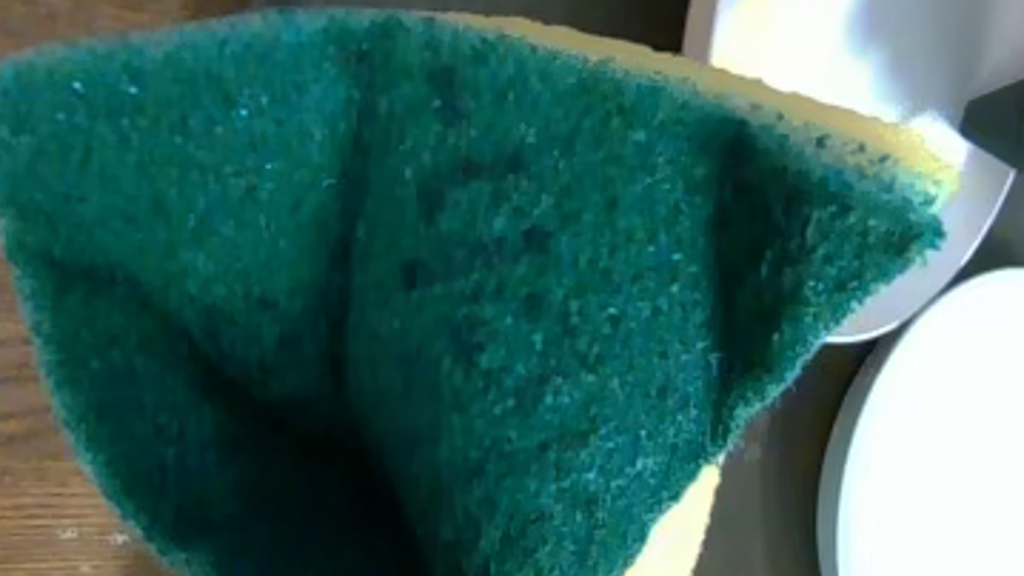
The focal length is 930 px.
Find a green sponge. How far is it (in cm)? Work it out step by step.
Pixel: (440, 258)
Edge pixels: (156, 34), (692, 477)
Span in pixels = sqrt((692 - 156)^2 + (477 - 34)^2) = 695 px
Physical span: about 5.7 cm
Distance from the camera = focal length * physical span / span in pixels = 930 * 5.7 / 695 = 7.6 cm
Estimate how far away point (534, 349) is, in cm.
7.4
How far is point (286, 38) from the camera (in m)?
0.077
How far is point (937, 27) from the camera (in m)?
0.350
